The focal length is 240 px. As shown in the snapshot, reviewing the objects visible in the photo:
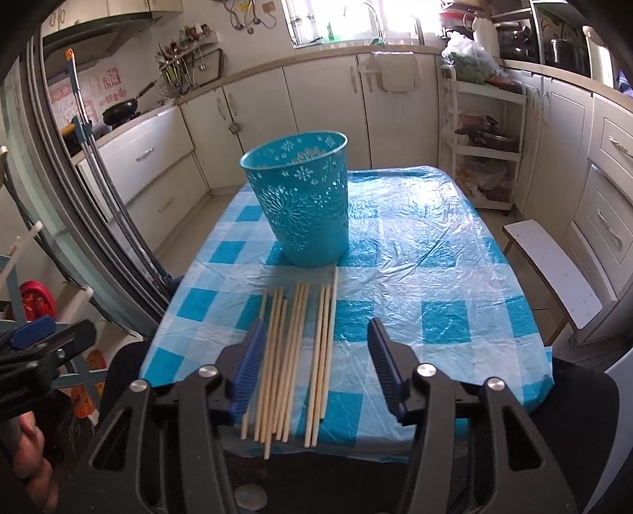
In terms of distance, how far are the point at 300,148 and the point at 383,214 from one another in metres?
0.176

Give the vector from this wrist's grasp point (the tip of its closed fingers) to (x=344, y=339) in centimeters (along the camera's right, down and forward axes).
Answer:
(2.9, 4.4, 12.3)

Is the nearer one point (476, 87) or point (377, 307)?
point (377, 307)

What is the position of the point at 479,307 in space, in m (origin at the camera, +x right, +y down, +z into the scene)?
(0.189, 0.050, 0.234)

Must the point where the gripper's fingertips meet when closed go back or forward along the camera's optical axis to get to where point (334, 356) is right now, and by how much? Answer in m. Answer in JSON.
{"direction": "forward", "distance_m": 0.111}

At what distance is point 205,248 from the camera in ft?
1.397

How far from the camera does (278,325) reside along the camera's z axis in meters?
0.279

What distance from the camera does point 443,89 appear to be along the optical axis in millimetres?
774

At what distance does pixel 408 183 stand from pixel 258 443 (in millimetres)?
493

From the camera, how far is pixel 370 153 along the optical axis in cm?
117.7

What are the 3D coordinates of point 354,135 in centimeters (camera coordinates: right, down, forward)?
(19.5, -66.8, 111.7)

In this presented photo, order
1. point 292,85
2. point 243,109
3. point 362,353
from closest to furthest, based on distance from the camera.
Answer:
1. point 362,353
2. point 292,85
3. point 243,109

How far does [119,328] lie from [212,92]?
128.5cm

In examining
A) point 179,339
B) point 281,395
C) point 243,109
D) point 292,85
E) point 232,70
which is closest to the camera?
point 281,395

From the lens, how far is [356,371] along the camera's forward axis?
222 millimetres

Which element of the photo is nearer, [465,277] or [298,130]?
[465,277]

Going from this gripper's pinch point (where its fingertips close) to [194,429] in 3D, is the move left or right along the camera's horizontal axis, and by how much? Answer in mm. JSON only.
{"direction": "left", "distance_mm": 35}

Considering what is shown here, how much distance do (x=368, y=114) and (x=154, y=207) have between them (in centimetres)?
123.2

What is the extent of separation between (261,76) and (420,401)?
1382mm

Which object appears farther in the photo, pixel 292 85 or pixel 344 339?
pixel 292 85

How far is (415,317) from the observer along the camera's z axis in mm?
252

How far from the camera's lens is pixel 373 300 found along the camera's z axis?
0.282 metres

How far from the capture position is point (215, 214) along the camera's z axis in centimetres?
142.3

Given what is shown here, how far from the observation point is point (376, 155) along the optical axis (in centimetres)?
117.4

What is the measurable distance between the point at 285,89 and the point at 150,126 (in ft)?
2.498

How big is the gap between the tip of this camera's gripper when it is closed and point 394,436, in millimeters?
138

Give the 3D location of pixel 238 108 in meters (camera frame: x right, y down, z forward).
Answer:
(-0.433, -0.868, 1.104)
